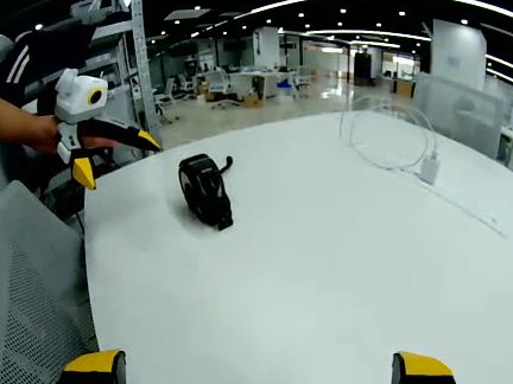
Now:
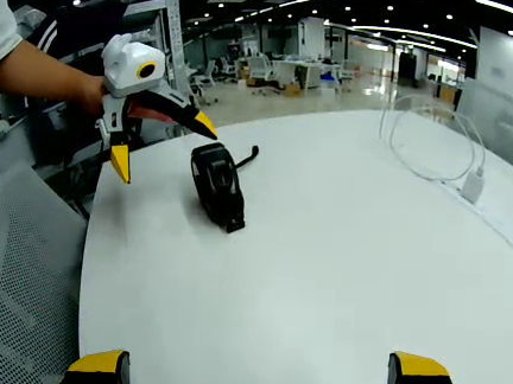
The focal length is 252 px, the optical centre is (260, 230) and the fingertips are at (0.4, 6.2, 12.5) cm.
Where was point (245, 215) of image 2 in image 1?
[232, 213]
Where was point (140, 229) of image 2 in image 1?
[139, 235]
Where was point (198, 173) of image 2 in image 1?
[188, 181]
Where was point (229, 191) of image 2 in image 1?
[217, 195]
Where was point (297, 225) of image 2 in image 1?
[277, 219]
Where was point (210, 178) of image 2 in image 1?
[200, 184]
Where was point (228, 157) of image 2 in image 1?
[213, 165]
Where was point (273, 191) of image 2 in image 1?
[251, 195]
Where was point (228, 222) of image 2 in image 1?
[219, 221]
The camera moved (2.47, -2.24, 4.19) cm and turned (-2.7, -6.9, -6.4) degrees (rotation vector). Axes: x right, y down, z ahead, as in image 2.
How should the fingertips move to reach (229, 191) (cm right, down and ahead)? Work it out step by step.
In image 1: (217, 195)
Lens distortion: small
Without the rotation = (217, 195) rotated by (2.7, 6.9, 6.4) degrees = (252, 180)
Shift in x = 252 − 229 = 23 px
Pixels from centre = 252 − 260 = -8 px
Depth = (focal length × move right − pixels from centre × move ahead) / shift = (252 × 2.47 − (-8) × 4.19) / 23 = (622.44 − (-33.52)) / 23 = 655.96 / 23 = 28.5 cm
Right of the camera = (x − centre x) × depth / focal length = (229 − 260) × 28.5 / 252 = -3.5 cm
Down from the camera = (y − centre y) × depth / focal length = (191 − 230) × 28.5 / 252 = -4.4 cm
From the fingertips = (right, down, depth) − fingertips = (-3.5, -4.4, 28.5) − (0.4, 6.2, 12.5) = (-3.9, -10.6, 16.0) cm
Between the fingers? no
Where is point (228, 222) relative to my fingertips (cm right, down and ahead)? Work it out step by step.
In image 1: (219, 221)
Lens distortion: small
Without the rotation = (219, 221) rotated by (2.7, 6.9, 6.4) degrees = (251, 206)
Shift in x = 251 − 228 = 23 px
Pixels from centre = 251 − 260 = -9 px
Depth = (focal length × move right − pixels from centre × move ahead) / shift = (252 × 2.47 − (-9) × 4.19) / 23 = (622.44 − (-37.71)) / 23 = 660.15 / 23 = 28.7 cm
Right of the camera = (x − centre x) × depth / focal length = (228 − 260) × 28.7 / 252 = -3.6 cm
Down from the camera = (y − centre y) × depth / focal length = (222 − 230) × 28.7 / 252 = -0.9 cm
From the fingertips = (right, down, depth) − fingertips = (-3.6, -0.9, 28.7) − (0.4, 6.2, 12.5) = (-4.0, -7.1, 16.2) cm
Between the fingers? no
